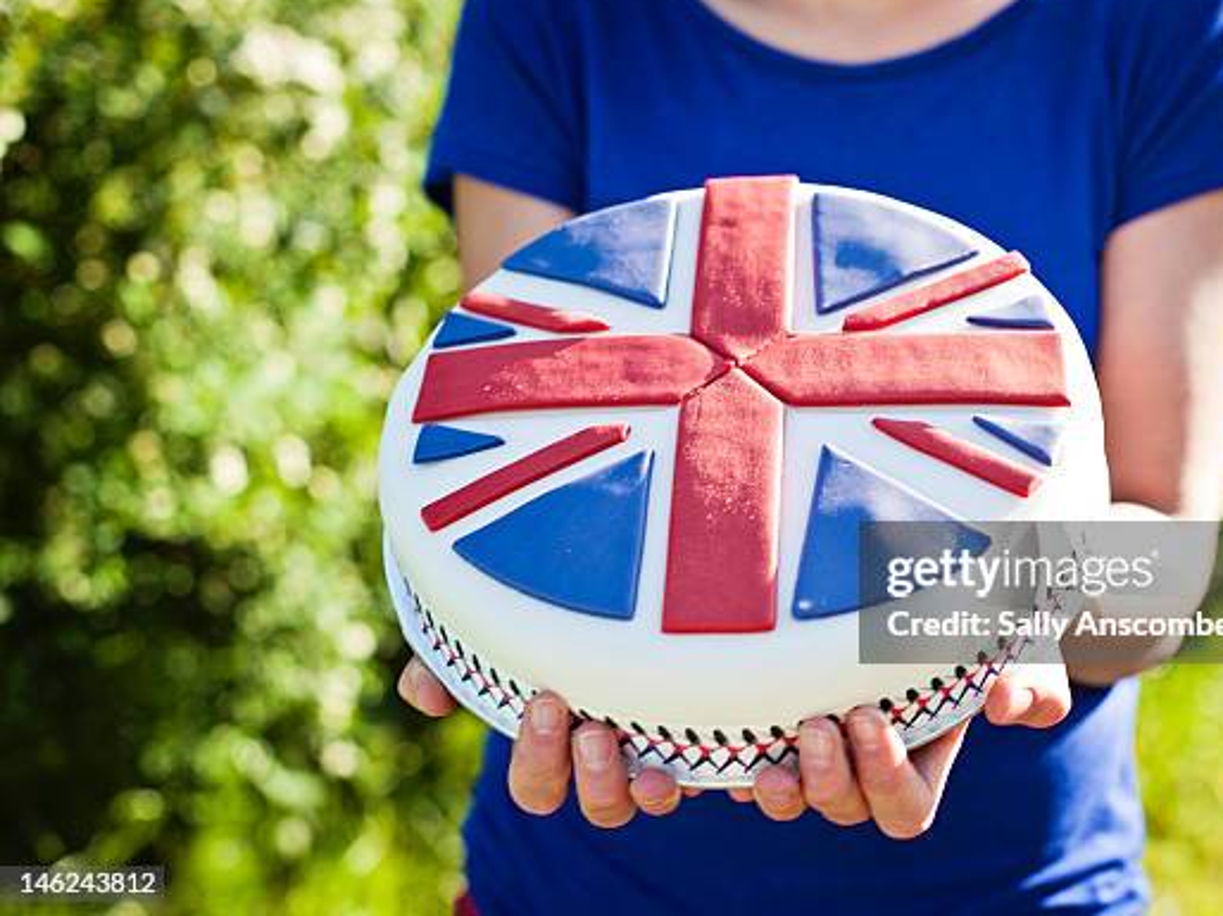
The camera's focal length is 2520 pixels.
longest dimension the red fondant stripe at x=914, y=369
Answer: 10.6 cm
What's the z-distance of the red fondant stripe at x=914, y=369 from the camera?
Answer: 84.2 cm
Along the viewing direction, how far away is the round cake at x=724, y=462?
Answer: 82.6 cm
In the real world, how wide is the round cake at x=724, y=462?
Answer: 24.2 cm
